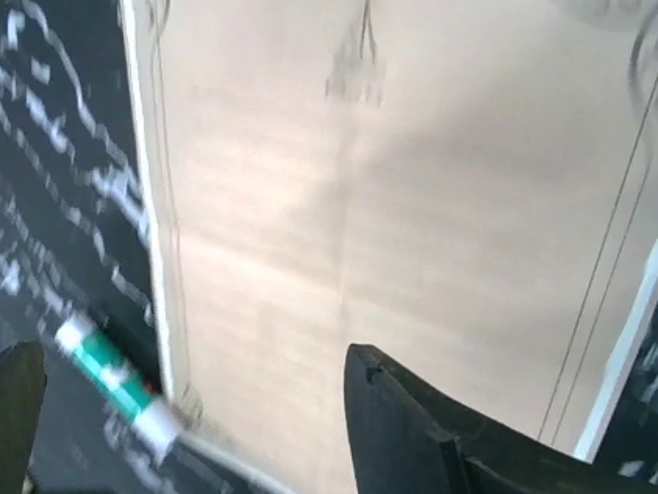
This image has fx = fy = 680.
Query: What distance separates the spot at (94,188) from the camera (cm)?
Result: Roughly 29.3 cm from the viewpoint.
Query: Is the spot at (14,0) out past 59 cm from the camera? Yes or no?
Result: No
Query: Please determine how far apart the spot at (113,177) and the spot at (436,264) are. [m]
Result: Just about 0.144 m.
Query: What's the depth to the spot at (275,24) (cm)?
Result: Close to 21.6 cm.
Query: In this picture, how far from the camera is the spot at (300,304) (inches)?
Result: It's about 10.4 in away.
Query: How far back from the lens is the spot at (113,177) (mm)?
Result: Its depth is about 284 mm.
